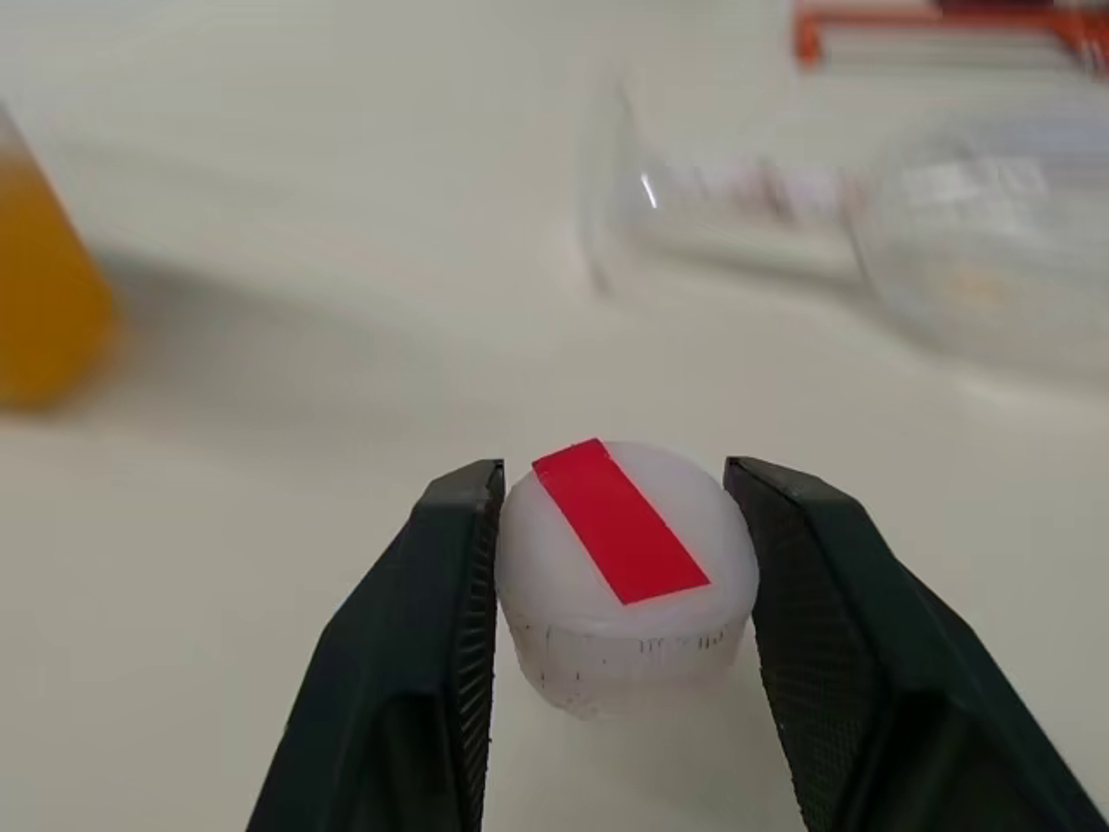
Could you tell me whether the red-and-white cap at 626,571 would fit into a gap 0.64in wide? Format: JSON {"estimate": false}
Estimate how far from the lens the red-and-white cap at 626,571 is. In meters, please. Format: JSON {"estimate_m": 0.077}
